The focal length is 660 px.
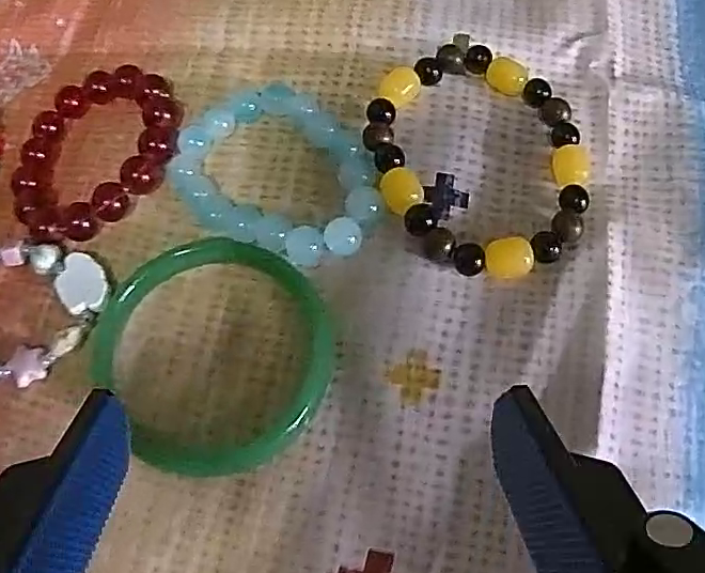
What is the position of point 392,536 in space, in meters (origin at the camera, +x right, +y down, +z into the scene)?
(0.011, 0.066, 0.166)

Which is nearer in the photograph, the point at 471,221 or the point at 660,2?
the point at 471,221

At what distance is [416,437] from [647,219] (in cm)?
9.9

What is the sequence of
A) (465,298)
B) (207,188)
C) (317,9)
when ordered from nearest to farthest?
1. (465,298)
2. (207,188)
3. (317,9)

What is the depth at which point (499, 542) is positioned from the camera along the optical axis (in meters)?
0.161

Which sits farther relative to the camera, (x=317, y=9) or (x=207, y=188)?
(x=317, y=9)

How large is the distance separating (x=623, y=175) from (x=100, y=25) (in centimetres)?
21.8

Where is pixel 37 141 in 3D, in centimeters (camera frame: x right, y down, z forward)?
(-12.1, -5.5, 22.8)

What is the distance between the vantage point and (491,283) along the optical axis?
191mm

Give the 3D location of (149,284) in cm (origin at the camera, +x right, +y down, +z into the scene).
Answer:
(-6.4, 0.0, 20.0)

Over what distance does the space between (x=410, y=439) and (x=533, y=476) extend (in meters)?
0.076

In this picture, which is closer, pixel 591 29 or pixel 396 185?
pixel 396 185

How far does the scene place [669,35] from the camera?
8.50 inches

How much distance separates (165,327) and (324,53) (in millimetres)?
113

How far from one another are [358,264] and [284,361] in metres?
0.036

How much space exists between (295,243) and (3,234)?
0.364 ft

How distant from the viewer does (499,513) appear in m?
0.165

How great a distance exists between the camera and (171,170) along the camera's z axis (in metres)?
0.216

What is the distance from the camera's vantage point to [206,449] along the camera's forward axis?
0.180m

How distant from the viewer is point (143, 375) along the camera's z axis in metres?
0.190

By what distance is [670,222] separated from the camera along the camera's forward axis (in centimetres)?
19.2

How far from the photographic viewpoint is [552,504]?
0.093 m

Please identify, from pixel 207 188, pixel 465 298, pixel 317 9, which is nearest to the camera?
pixel 465 298
